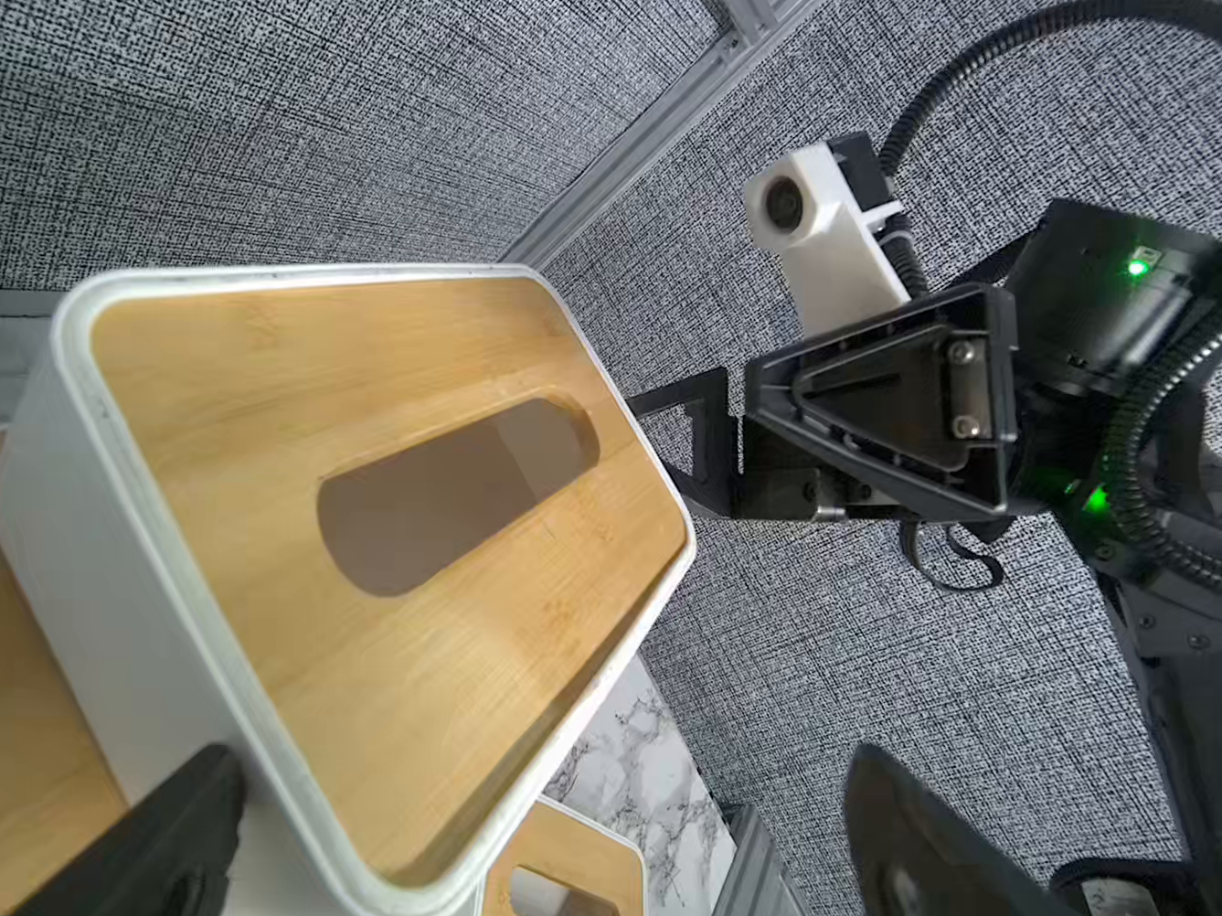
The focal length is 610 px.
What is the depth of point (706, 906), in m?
0.63
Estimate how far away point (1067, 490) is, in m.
0.25
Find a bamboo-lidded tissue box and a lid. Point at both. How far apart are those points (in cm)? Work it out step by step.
Bamboo-lidded tissue box: pixel (289, 532), depth ≈ 11.1 cm
Lid: pixel (283, 390), depth ≈ 12.5 cm
Gap in the image plane ≈ 2.6 cm
Depth gap = 12.5 - 11.1 = 1.4 cm
Total distance = sqrt(gap in the image plane^2 + depth gap^2) = sqrt(2.6^2 + 1.4^2) = 3.0 cm
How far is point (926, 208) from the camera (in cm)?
60.3
